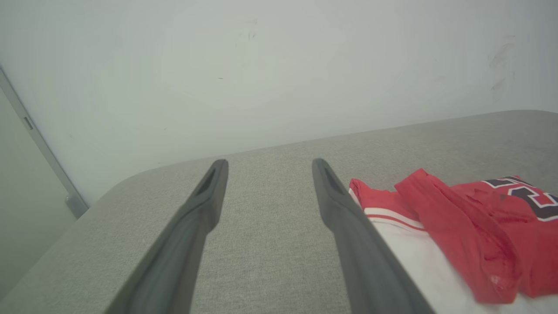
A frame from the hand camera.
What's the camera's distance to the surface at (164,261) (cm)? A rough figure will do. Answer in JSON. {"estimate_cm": 6}
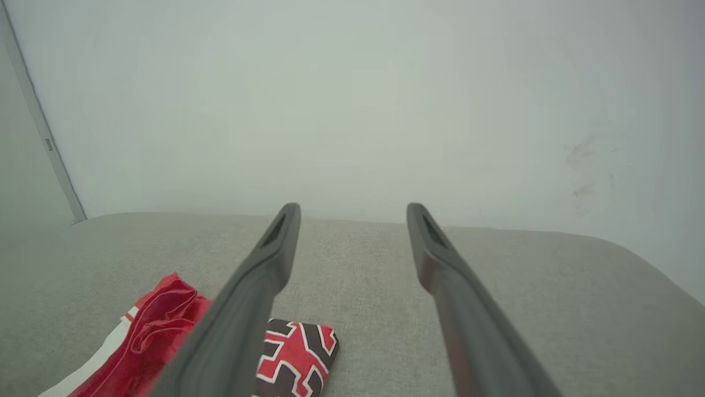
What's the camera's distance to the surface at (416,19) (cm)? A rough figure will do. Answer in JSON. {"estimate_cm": 52}
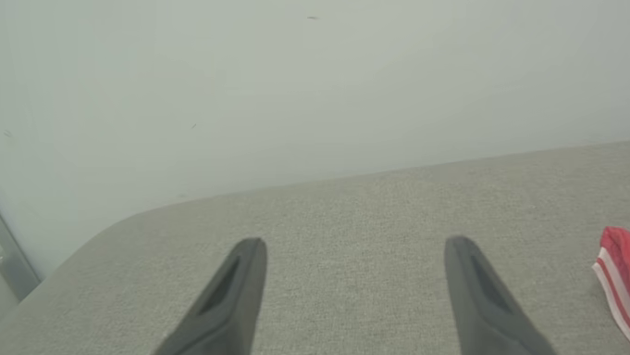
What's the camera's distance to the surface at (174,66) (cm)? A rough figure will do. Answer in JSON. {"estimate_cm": 69}
